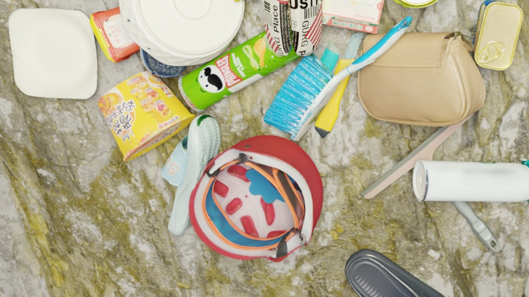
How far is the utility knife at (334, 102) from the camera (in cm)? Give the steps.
Edges: (357, 32), (320, 136)
Real size across the view ≈ 19.0 cm
Apparent size = √((357 − 320)² + (136 − 32)²) = 110 px
Focal length ≈ 550 px
Distance from the camera = focal length × real size / apparent size = 550 × 19.0 / 110 = 95.0 cm
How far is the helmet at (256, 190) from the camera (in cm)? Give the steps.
Edges: (189, 198), (323, 198)
Real size across the view ≈ 22.9 cm
Apparent size = 323 − 189 = 134 px
Distance from the camera = focal length × real size / apparent size = 550 × 22.9 / 134 = 94.0 cm
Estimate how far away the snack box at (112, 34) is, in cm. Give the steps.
Edges: (100, 11), (125, 59)
Real size across the view ≈ 9.3 cm
Apparent size = √((125 − 100)² + (59 − 11)²) = 54 px
Distance from the camera = focal length × real size / apparent size = 550 × 9.3 / 54 = 94.7 cm
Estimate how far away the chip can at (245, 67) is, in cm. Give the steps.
Edges: (189, 106), (293, 50)
Real size across the view ≈ 19.9 cm
Apparent size = √((293 − 189)² + (106 − 50)²) = 118 px
Distance from the camera = focal length × real size / apparent size = 550 × 19.9 / 118 = 92.8 cm
